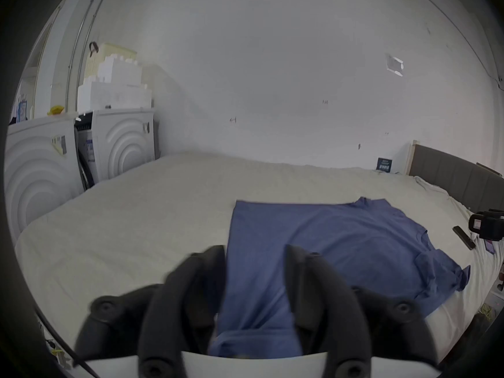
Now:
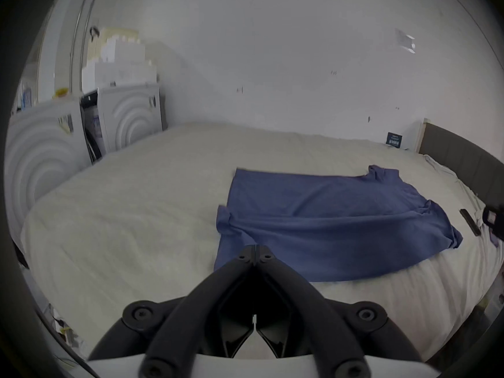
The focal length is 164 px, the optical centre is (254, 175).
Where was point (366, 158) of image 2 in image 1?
[356, 187]
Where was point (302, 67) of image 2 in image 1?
[294, 97]
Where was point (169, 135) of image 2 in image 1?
[163, 164]
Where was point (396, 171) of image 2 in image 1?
[384, 200]
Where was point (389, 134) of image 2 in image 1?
[379, 159]
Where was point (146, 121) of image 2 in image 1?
[139, 148]
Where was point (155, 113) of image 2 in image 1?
[148, 140]
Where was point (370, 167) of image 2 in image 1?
[359, 197]
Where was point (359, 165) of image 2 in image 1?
[349, 193]
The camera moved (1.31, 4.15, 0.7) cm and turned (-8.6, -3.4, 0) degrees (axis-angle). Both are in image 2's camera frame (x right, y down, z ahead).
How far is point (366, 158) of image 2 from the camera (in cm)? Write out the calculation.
In image 1: (356, 187)
Lens distortion: too large to triangulate
Depth by eye ≈ 68.7 cm
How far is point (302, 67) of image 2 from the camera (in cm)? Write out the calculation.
In image 1: (294, 97)
Lens distortion: too large to triangulate
Depth by eye ≈ 93.1 cm
